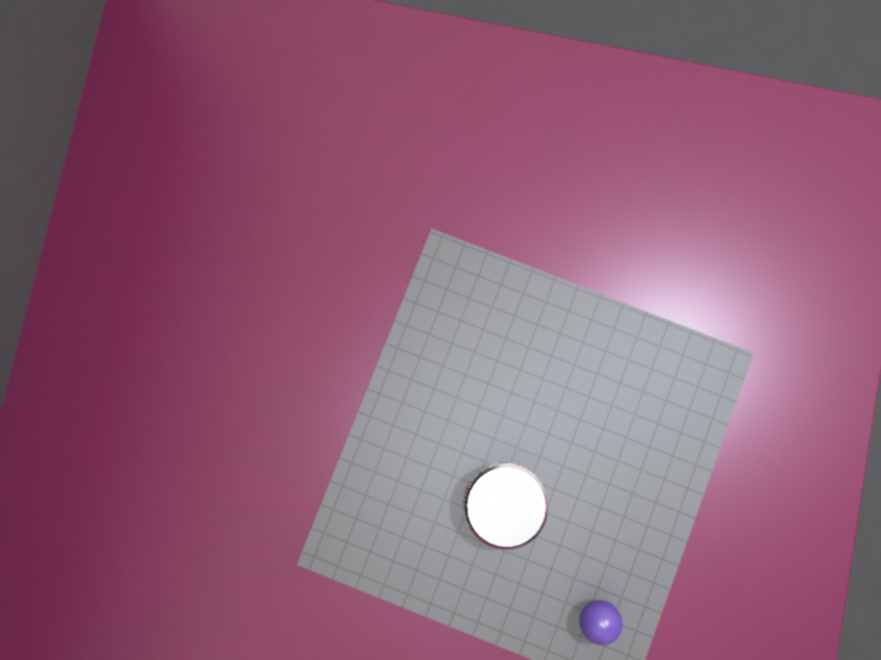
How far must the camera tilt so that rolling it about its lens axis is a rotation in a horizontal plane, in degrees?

~5°.

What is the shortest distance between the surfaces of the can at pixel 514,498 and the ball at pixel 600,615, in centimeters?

~8.6cm.

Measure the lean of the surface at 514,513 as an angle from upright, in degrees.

~90°.

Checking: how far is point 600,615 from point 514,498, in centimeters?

~14.0cm.

